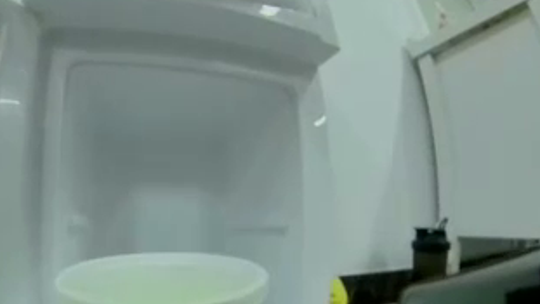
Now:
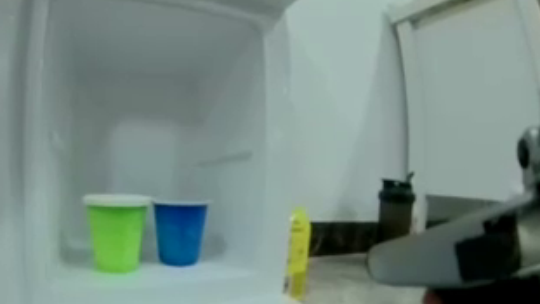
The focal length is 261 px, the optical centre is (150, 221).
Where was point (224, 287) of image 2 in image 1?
out of view
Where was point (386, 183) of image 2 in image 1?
[419, 232]
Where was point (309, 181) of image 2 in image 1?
[339, 233]
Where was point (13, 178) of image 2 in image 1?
[29, 268]
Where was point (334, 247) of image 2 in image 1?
[366, 300]
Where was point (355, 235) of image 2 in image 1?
[387, 285]
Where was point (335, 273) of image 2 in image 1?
out of view
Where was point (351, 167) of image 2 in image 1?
[381, 214]
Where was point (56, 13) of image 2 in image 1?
[76, 79]
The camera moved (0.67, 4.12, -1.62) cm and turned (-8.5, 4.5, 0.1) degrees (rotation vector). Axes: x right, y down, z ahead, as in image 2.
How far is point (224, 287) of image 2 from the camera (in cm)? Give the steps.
In image 1: out of view, so can't triangulate
Estimated depth ~ 25.5 cm
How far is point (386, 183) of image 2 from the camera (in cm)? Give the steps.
In image 1: (419, 232)
Lens distortion: too large to triangulate
Estimated depth ~ 44.3 cm
